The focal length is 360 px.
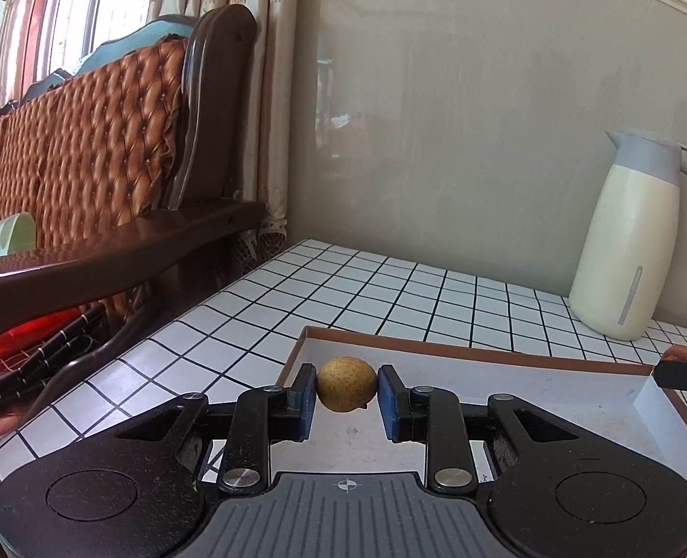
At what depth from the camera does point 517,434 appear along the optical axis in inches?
2.83

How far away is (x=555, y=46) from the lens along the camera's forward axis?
0.40 m

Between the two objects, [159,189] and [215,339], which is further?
[159,189]

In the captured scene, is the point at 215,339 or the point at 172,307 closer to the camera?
the point at 215,339

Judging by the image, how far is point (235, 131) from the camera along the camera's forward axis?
0.56 meters

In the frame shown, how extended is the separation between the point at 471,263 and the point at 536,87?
0.31 m

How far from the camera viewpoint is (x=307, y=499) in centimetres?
5.5

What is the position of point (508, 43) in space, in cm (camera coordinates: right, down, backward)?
(25.1, -36.2, -42.4)

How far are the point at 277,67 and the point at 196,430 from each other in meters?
0.59

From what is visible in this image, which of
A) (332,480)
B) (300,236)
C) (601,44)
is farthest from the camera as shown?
(300,236)

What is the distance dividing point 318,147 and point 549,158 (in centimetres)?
38.4

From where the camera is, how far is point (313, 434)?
230 millimetres

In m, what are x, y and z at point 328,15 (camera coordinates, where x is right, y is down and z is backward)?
(-0.027, -0.457, -0.503)

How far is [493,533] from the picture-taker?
0.145 feet

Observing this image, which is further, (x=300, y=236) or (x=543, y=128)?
(x=300, y=236)

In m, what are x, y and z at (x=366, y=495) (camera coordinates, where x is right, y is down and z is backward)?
(0.004, 0.038, -0.056)

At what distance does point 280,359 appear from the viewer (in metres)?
0.31

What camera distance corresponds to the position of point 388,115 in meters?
0.54

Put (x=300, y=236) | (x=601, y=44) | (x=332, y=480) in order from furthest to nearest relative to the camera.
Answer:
(x=300, y=236), (x=601, y=44), (x=332, y=480)

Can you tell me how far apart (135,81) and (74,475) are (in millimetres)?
633

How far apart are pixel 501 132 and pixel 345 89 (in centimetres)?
26.2

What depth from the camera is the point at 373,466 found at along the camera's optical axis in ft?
0.69

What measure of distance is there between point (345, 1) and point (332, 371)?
618 millimetres
